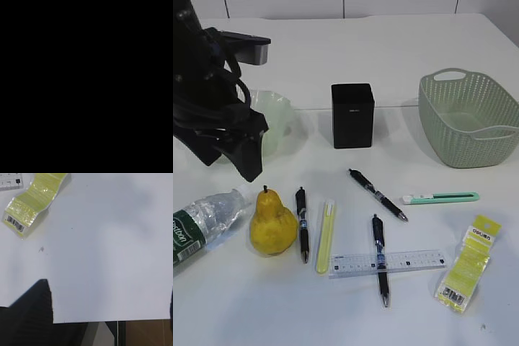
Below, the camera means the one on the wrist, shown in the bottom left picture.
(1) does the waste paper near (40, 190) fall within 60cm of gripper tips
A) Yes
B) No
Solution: A) Yes
